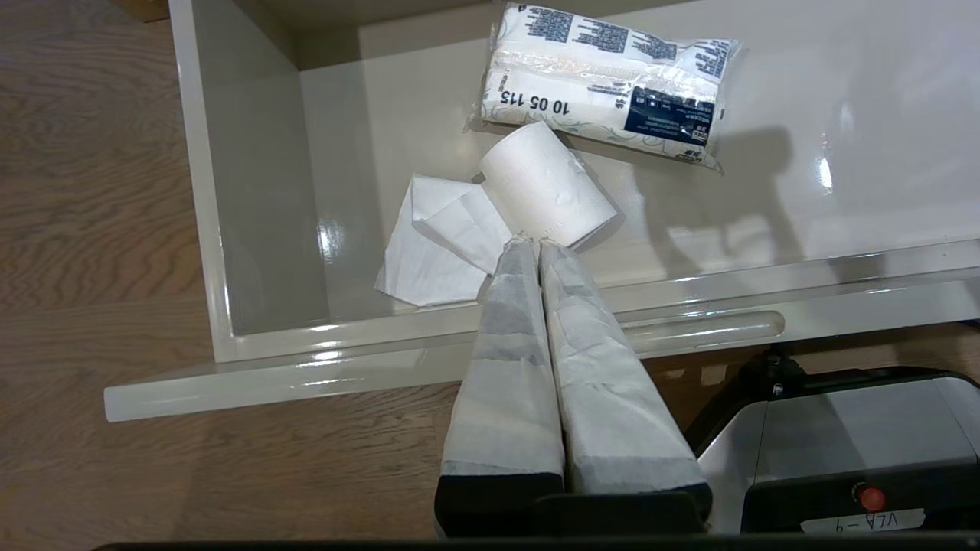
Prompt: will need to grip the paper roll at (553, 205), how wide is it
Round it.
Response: About 8 centimetres.

